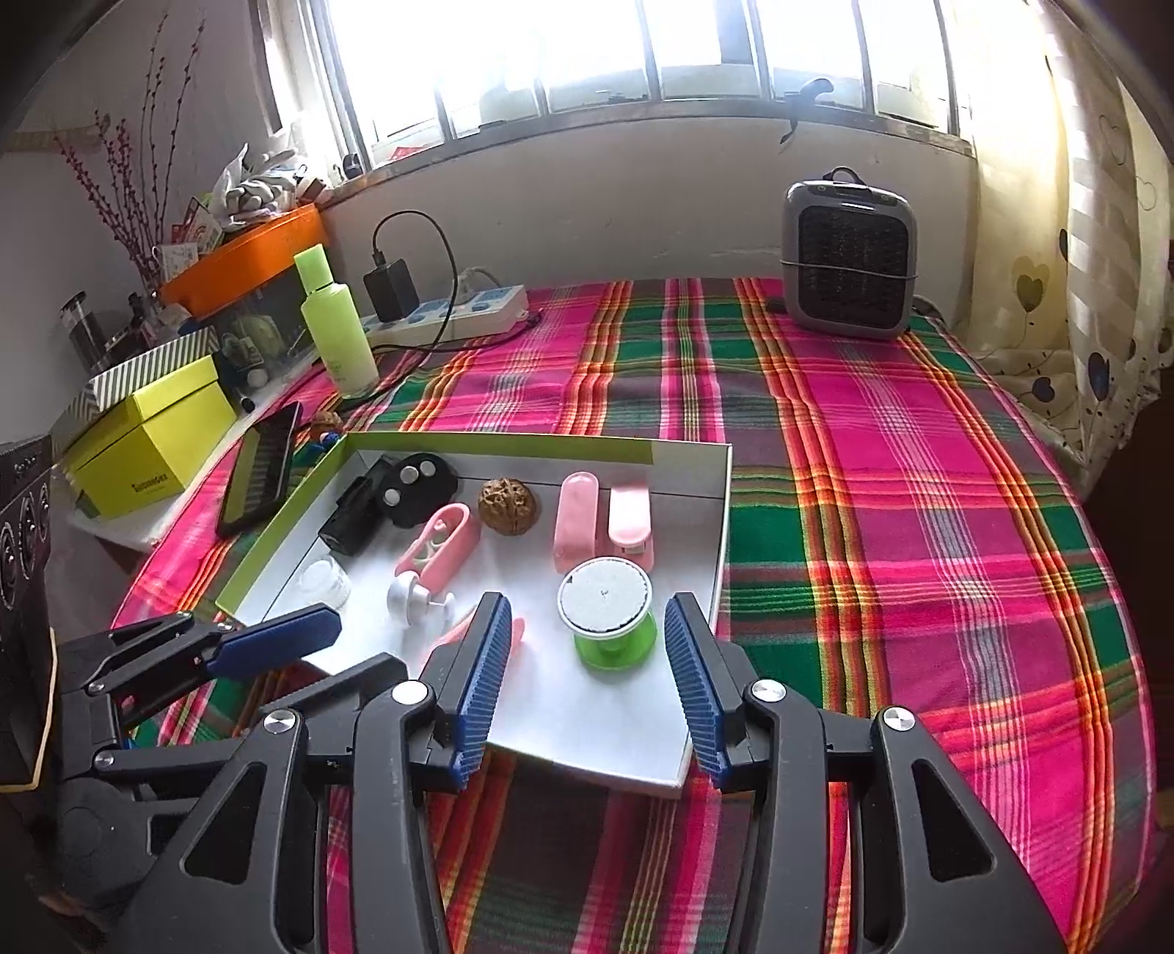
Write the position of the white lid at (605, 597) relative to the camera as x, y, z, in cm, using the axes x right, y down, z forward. (0.8, 3.7, 15.6)
